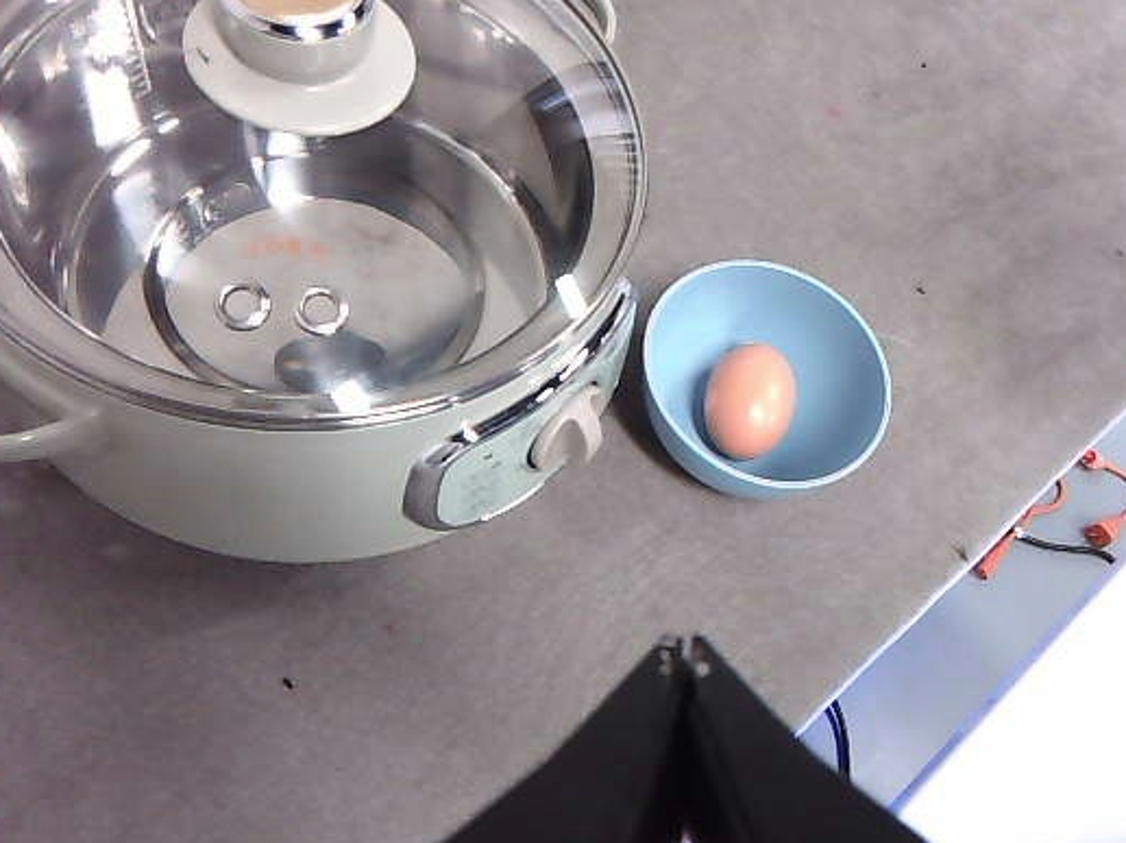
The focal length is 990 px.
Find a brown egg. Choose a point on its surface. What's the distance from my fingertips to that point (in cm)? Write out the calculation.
Where the fingertips would meet: pixel (681, 669), depth ~ 13.3 cm
Brown egg: pixel (752, 401), depth ~ 45.7 cm
Forward = object depth - fingertip depth = 45.7 - 13.3 = 32.4 cm
Right of the fingertips ~ 3.3 cm
Down from the fingertips ~ -5.8 cm
Distance = sqrt(forward**2 + right**2 + down**2) = sqrt(32.4**2 + 3.3**2 + (-5.8)**2) = 33.1 cm
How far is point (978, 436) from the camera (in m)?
0.529
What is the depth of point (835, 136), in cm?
60.3
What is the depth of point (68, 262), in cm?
37.0
